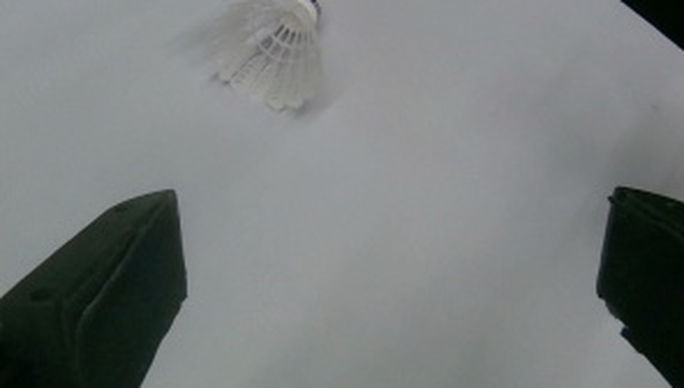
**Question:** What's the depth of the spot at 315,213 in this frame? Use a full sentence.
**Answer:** The camera is separated from the spot at 315,213 by 26.9 centimetres.

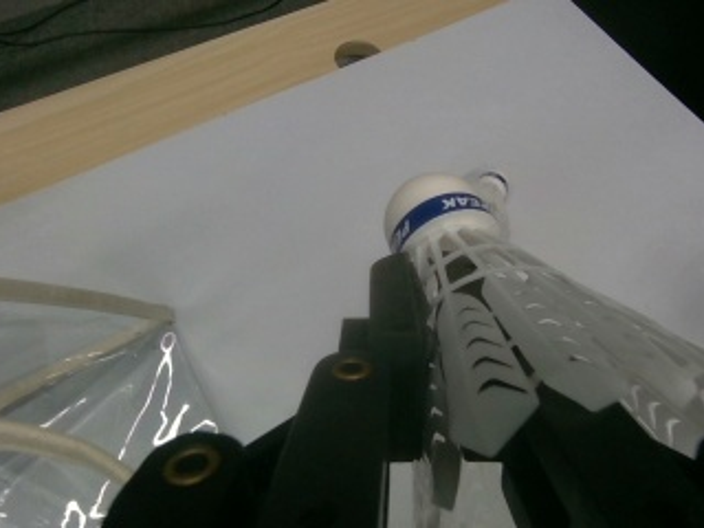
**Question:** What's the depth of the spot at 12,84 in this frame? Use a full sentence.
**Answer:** The camera is separated from the spot at 12,84 by 119.1 centimetres.

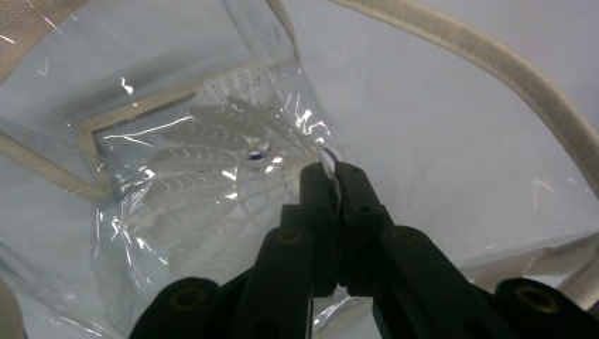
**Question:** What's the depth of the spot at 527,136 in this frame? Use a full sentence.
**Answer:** The camera is separated from the spot at 527,136 by 35.1 centimetres.

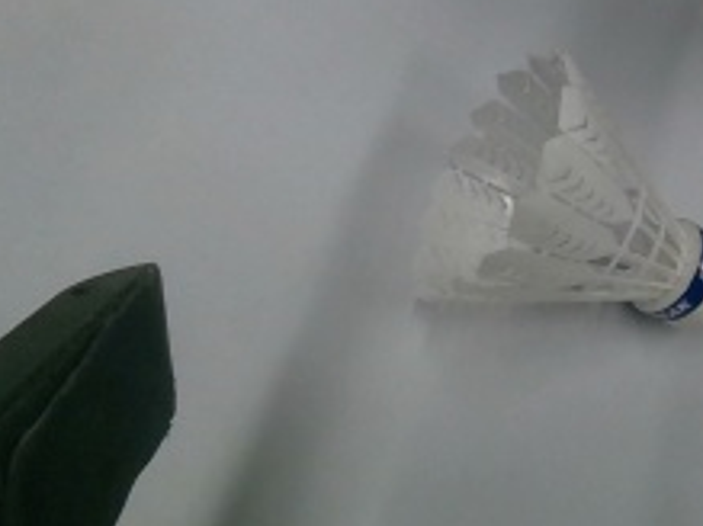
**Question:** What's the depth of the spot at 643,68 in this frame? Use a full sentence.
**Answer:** The camera is separated from the spot at 643,68 by 22.0 centimetres.

